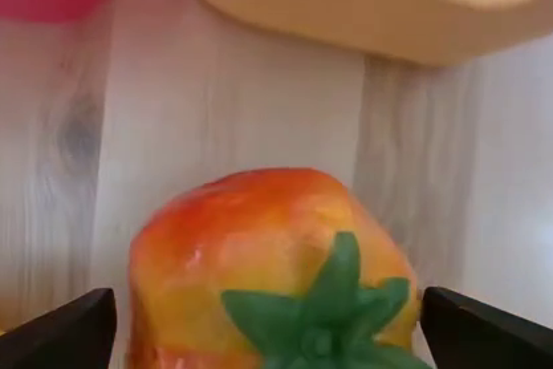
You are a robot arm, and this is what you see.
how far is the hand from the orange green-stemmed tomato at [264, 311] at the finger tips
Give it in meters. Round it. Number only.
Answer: 0.02
